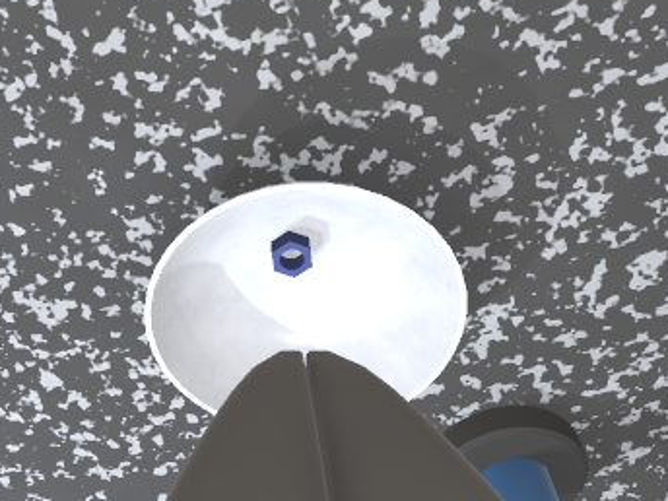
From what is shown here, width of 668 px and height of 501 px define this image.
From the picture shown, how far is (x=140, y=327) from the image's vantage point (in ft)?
1.44

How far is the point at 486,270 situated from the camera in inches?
17.30

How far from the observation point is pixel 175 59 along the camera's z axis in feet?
1.17

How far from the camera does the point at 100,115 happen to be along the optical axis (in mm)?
367

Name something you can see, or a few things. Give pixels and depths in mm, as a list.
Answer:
- nut (296,263): 414 mm
- bowl (338,303): 438 mm

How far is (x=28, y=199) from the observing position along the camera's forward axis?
38.8cm

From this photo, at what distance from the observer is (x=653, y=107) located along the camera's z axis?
1.295ft

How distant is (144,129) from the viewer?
1.226ft

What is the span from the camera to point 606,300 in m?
0.46
